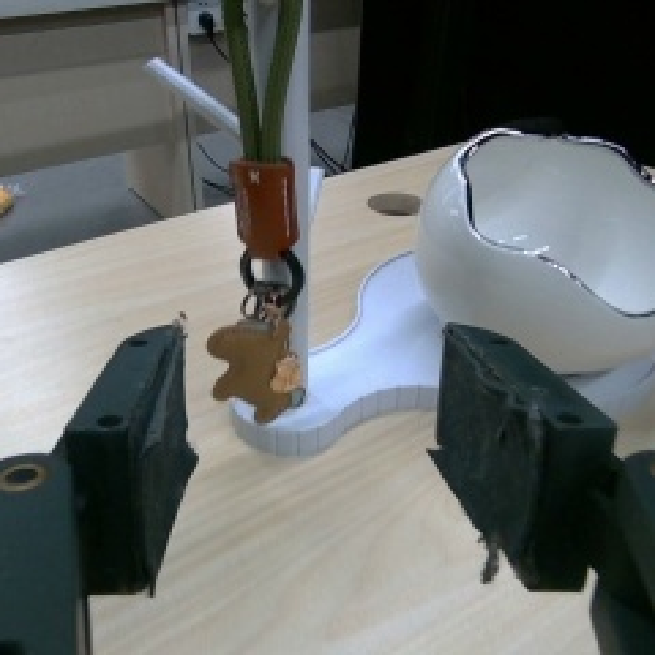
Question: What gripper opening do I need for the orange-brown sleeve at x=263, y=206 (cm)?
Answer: 2.1 centimeters

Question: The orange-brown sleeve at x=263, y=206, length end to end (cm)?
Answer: 3.4 centimeters

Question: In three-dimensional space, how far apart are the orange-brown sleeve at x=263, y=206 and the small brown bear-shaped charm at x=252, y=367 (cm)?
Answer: 7.2 centimeters

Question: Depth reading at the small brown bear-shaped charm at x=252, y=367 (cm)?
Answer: 24.9 centimeters

